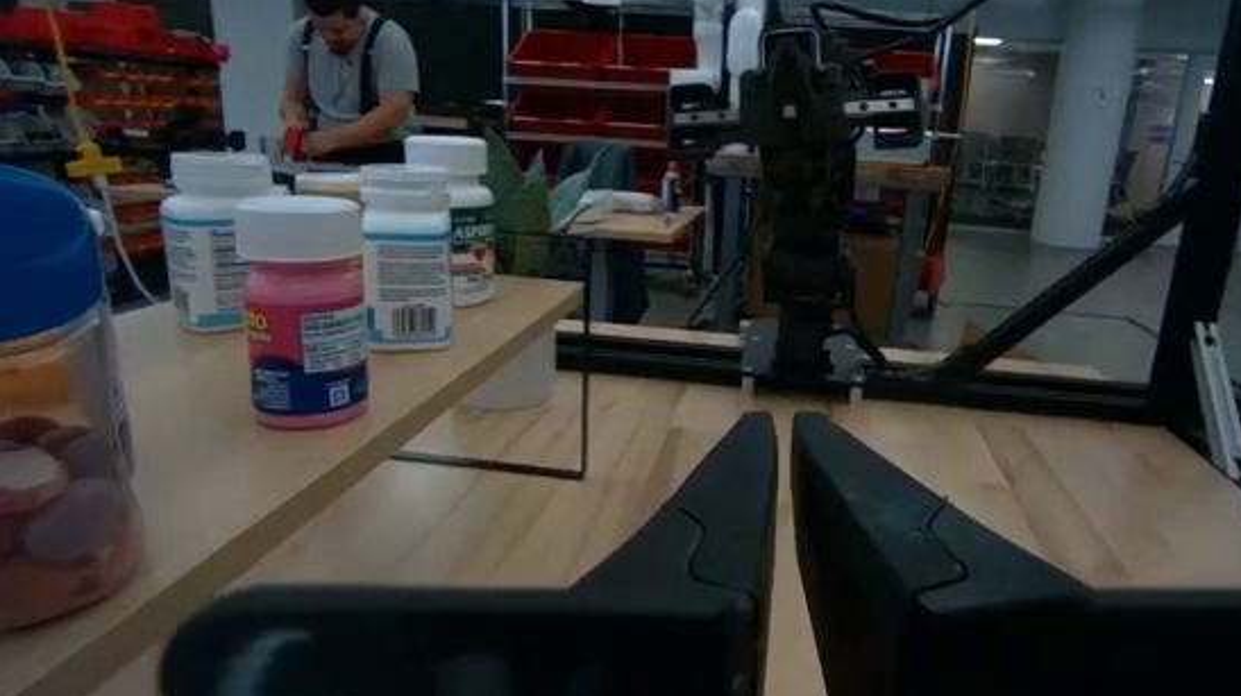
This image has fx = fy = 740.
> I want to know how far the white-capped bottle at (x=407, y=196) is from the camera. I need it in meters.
Estimated at 0.330 m.
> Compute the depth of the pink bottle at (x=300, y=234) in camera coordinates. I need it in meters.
0.243 m.
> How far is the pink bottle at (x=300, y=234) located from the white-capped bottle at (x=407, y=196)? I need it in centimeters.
9.1 cm or so.
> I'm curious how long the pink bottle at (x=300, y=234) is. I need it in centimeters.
It's 7.9 cm long.
